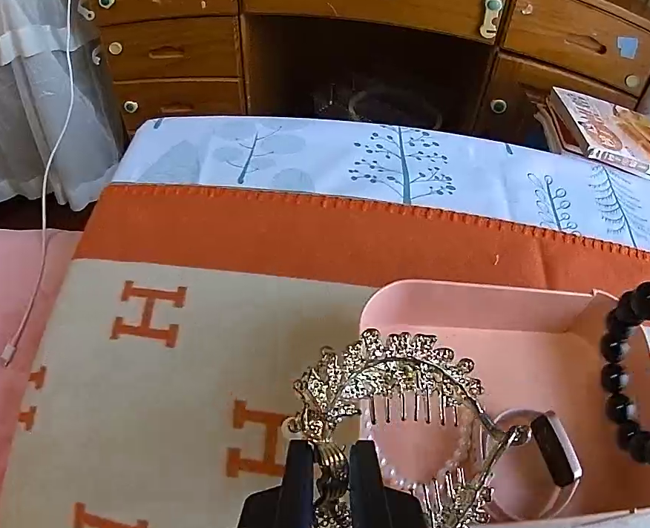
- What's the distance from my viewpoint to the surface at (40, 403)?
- Maybe 23.5 centimeters.
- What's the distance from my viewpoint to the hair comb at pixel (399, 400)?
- Maybe 13.8 centimeters.
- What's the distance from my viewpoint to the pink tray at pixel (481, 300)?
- Maybe 24.9 centimeters.
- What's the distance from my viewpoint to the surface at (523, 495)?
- Maybe 21.1 centimeters.
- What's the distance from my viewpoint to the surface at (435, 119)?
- Maybe 113.1 centimeters.
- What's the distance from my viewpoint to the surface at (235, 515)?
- Maybe 20.5 centimeters.
